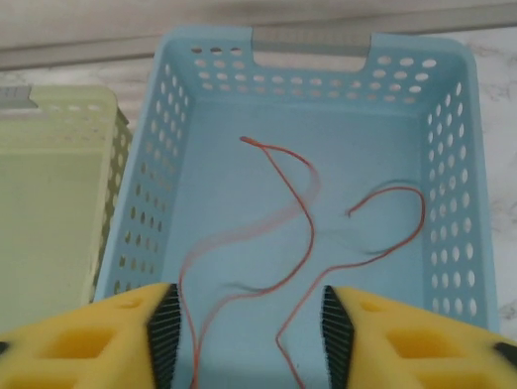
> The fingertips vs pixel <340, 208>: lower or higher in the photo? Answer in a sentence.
The fingertips are lower in the photo.
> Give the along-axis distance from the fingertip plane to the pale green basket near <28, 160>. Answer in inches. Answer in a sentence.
Ignoring sideways offset, the pale green basket near <28, 160> is ahead of the fingertips along the approach axis by 9.1 inches.
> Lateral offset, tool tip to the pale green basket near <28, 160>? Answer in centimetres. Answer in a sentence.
To be in line with the pale green basket near <28, 160>, the fingertips should slide 19.5 centimetres left.
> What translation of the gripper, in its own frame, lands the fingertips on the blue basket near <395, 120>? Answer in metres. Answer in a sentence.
In the gripper's own frame, the offset from the fingertips to the blue basket near <395, 120> is 0.117 metres right, 0.042 metres down and 0.231 metres forward.
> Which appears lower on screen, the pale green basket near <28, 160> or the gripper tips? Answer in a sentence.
The gripper tips are lower in the 2D image.
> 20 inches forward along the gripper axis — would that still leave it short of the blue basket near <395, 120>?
no
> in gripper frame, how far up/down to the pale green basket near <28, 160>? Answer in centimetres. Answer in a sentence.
In the end effector's frame, the vertical correction needed to align with the pale green basket near <28, 160> is 8.0 centimetres down.
